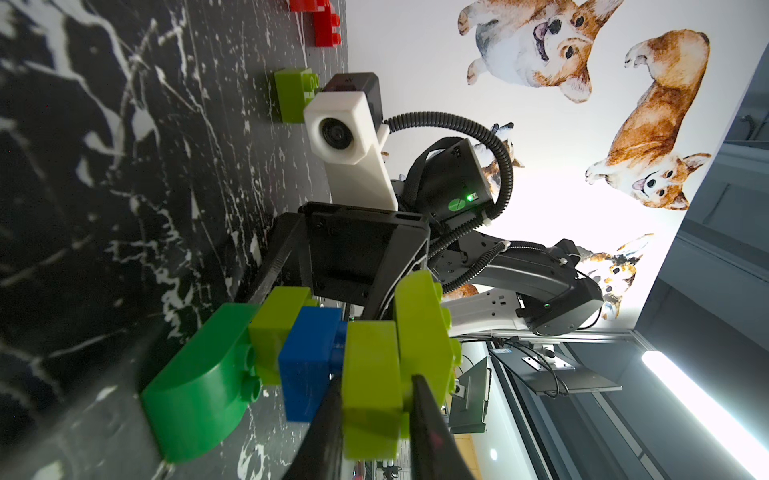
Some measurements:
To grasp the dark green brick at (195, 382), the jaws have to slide left.
